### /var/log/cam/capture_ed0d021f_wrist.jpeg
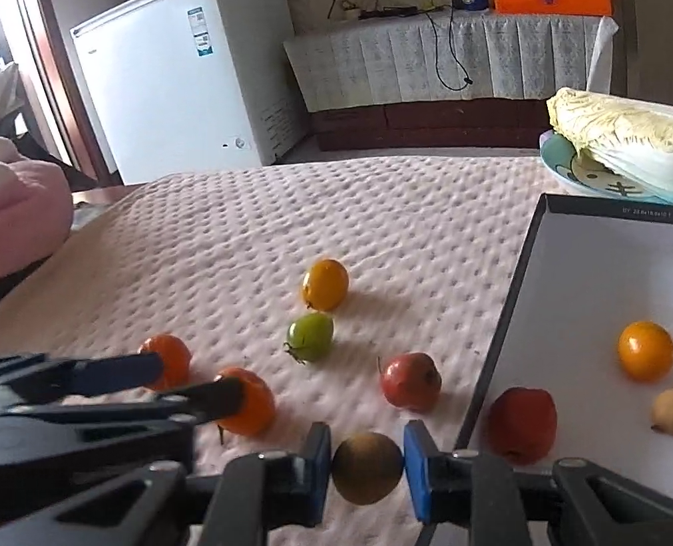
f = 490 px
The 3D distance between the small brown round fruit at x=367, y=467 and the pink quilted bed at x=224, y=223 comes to 17.1 in.
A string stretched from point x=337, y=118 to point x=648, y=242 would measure 69.4 in.
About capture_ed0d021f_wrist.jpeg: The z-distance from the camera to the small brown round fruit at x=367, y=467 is 4.6 in.
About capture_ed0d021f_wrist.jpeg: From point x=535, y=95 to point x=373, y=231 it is 56.4 in.
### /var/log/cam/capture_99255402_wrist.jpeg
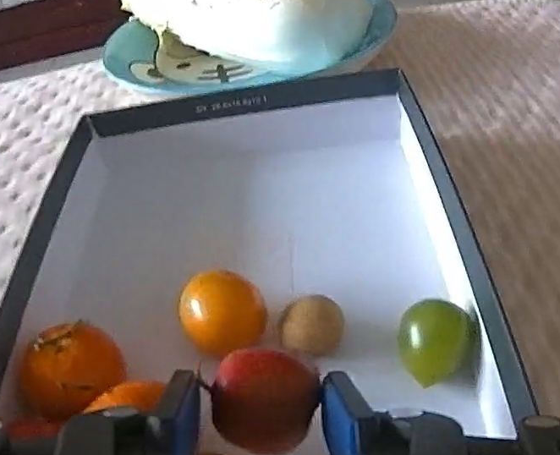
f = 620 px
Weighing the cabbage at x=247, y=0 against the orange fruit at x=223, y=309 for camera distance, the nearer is the orange fruit.
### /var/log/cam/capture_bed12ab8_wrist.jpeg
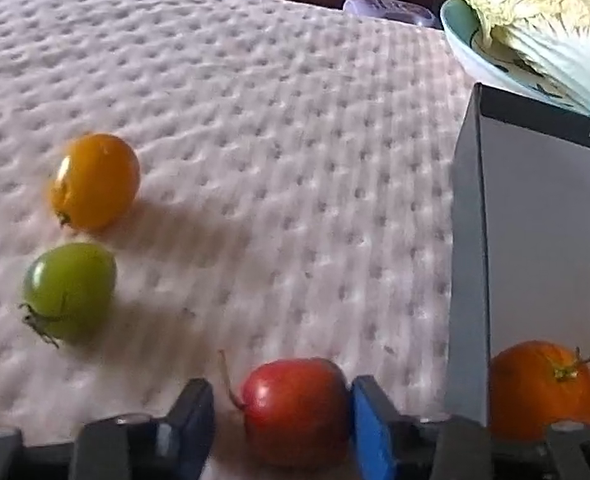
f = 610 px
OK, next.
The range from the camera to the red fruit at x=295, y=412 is 5.8 in.
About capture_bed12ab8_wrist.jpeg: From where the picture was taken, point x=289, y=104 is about 12.3 in away.
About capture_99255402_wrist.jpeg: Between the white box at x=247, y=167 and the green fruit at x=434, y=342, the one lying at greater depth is the white box.
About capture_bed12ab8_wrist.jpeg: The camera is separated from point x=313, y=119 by 12.0 in.
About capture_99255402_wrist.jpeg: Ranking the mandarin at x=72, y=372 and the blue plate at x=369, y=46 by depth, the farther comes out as the blue plate.
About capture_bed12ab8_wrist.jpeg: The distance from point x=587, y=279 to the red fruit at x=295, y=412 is 6.1 in.
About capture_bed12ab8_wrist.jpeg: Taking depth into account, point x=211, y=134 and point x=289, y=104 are 2.1 in apart.
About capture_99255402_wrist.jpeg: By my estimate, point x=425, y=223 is 11.2 in from the camera.
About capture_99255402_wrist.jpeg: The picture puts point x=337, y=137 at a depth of 13.1 in.
